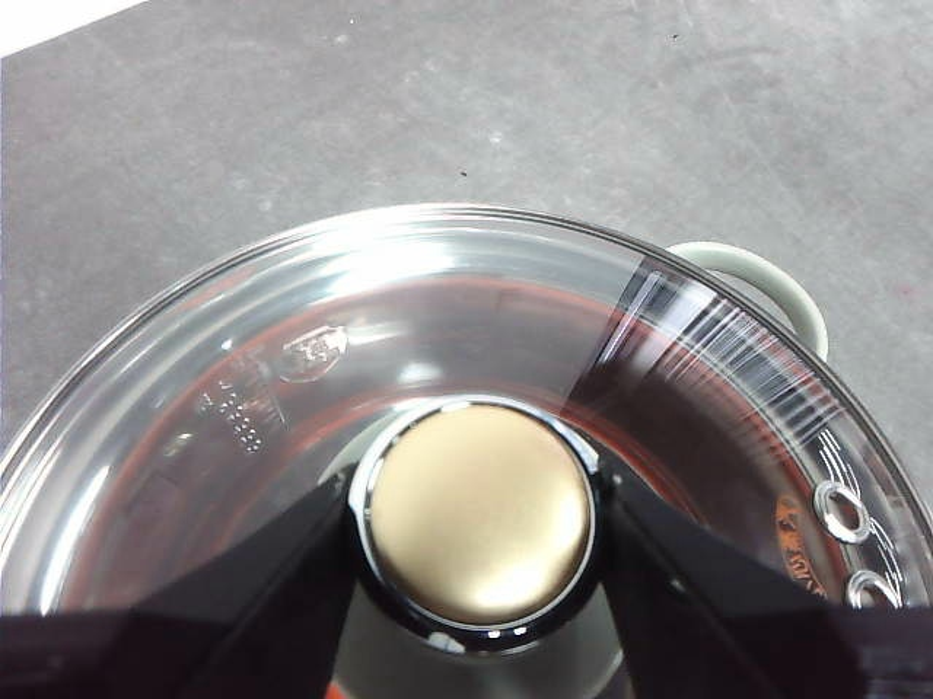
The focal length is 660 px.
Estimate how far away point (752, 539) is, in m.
0.202
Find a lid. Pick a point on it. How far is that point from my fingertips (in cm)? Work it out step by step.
Where the fingertips would meet: at (476, 483), depth ≈ 13.3 cm
Lid: at (260, 377), depth ≈ 21.0 cm
Ahead = object depth − fingertip depth = 21.0 − 13.3 = 7.7 cm
Right of the fingertips ≈ -6.9 cm
Down from the fingertips ≈ -1.8 cm
Distance = √(ahead² + right² + down²) = √(7.7² + (-6.9)² + (-1.8)²) = 10.5 cm
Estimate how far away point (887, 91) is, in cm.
48.8
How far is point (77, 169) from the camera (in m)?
0.420
